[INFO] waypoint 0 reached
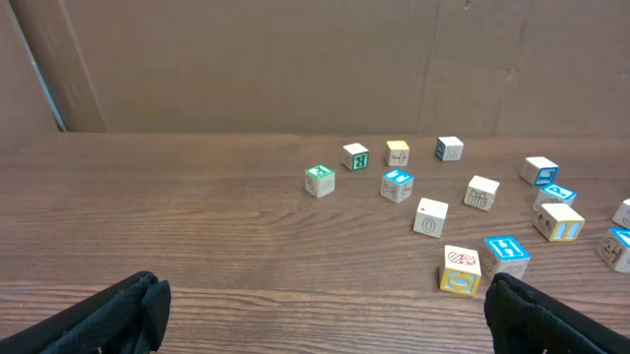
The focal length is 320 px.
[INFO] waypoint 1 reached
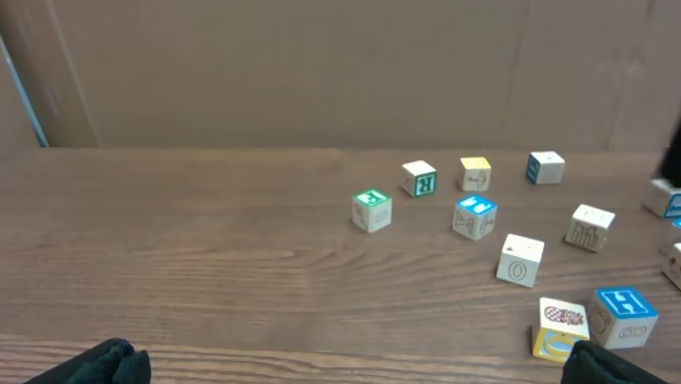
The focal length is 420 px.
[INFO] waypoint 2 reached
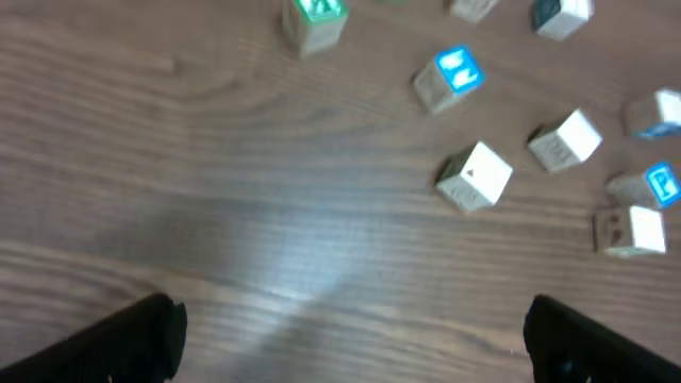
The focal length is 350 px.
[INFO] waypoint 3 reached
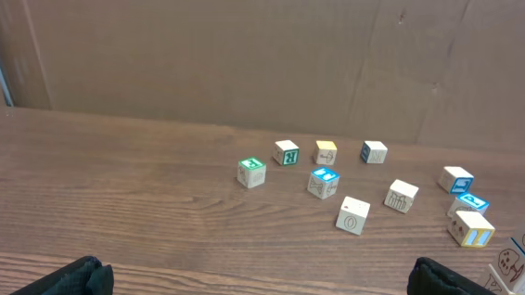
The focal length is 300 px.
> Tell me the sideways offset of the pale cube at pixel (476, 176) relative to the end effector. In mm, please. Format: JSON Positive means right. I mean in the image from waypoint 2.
{"right_mm": 85}
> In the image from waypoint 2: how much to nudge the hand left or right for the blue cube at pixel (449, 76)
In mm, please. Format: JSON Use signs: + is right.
{"right_mm": 73}
